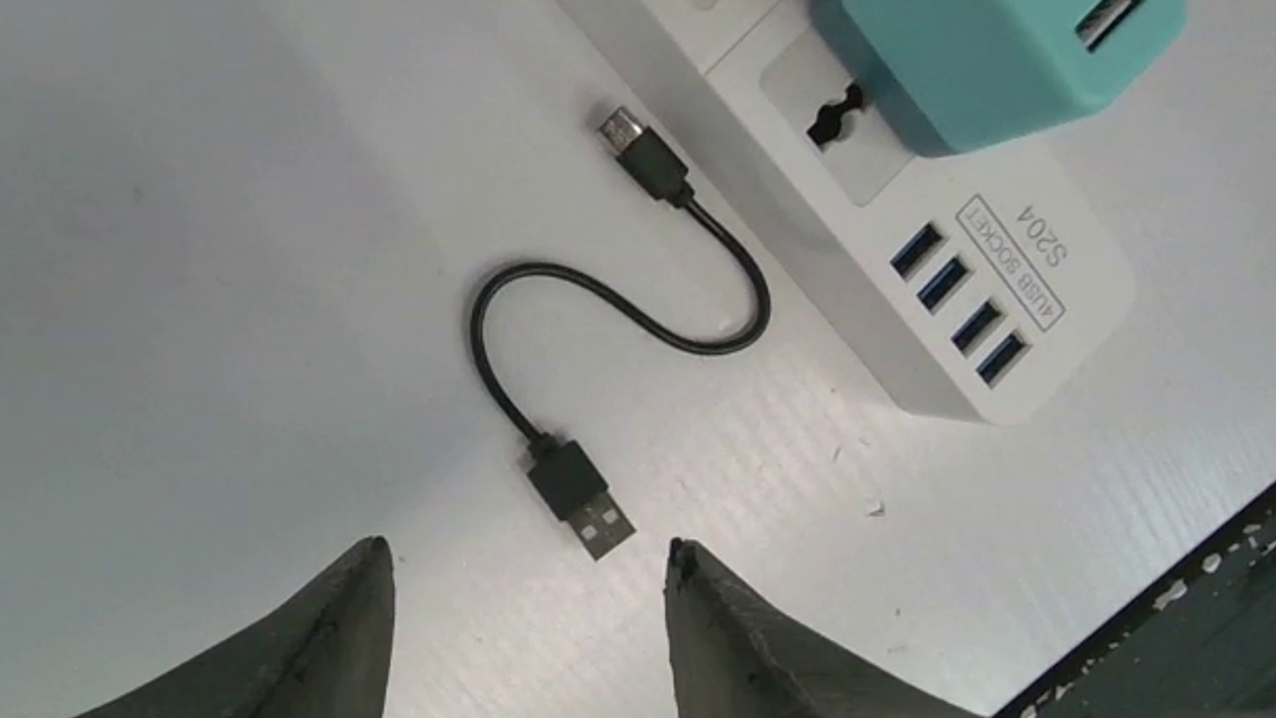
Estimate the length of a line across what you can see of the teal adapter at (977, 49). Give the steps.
Real size: about 5.4 cm
Opposite edges: (836, 49), (1165, 49)
Size in the image = 1165 - 836 = 329 px
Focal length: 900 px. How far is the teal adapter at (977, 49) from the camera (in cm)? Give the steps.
Distance = focal length * real size / size in the image = 900 * 5.4 / 329 = 14.8 cm
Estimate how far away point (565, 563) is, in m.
0.214
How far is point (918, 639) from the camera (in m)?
0.234
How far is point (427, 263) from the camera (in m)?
0.197
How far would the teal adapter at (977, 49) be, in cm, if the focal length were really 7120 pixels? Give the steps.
Distance = focal length * real size / size in the image = 7120 * 5.4 / 329 = 116.9 cm
